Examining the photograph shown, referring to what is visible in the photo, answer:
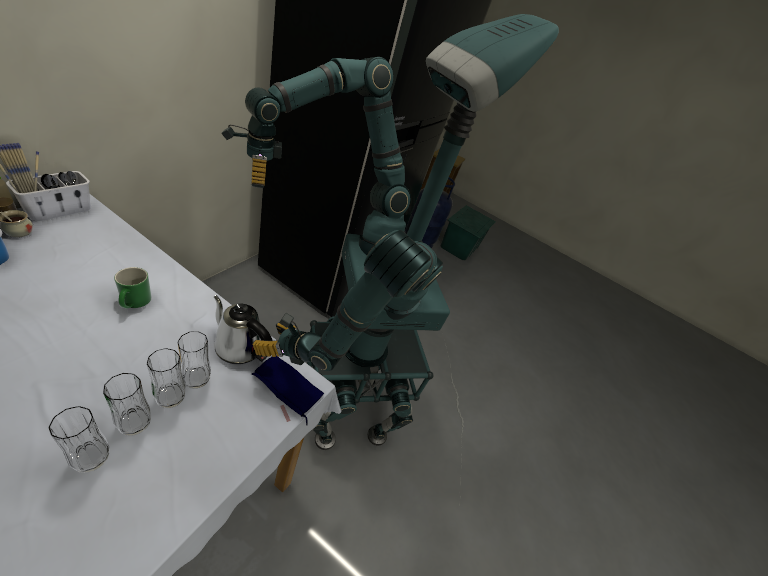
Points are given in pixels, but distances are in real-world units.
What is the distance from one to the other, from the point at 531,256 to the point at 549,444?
2.022 meters

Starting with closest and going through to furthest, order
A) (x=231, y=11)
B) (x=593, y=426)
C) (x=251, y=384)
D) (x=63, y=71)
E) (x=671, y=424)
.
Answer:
(x=251, y=384) < (x=63, y=71) < (x=231, y=11) < (x=593, y=426) < (x=671, y=424)

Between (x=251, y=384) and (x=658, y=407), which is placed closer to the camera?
(x=251, y=384)

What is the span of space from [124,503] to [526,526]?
1643 millimetres

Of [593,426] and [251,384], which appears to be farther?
[593,426]

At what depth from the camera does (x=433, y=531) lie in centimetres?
155.2

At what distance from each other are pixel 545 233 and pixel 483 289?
1.384m

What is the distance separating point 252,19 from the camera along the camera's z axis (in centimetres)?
156.6

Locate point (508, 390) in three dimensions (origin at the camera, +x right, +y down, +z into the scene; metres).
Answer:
(0.765, 0.630, 2.243)

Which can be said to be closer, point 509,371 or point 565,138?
point 509,371

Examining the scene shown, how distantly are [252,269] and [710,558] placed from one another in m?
2.937

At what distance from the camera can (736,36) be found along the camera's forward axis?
8.368 ft

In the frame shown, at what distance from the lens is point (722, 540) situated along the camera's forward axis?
1900 millimetres

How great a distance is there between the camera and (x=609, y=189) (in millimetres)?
3357

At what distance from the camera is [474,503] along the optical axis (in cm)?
168.5

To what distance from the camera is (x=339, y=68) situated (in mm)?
972

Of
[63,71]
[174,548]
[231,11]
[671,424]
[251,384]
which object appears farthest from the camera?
[671,424]

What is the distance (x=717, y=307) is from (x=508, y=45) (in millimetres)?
3831

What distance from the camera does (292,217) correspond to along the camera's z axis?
2.009 m

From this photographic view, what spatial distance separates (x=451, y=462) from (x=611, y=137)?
3052 millimetres

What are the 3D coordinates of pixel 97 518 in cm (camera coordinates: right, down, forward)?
(-55.8, 44.9, 71.1)

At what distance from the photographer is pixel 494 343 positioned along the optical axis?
8.265 ft

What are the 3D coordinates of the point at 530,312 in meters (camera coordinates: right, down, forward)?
(1.164, 0.195, 2.902)
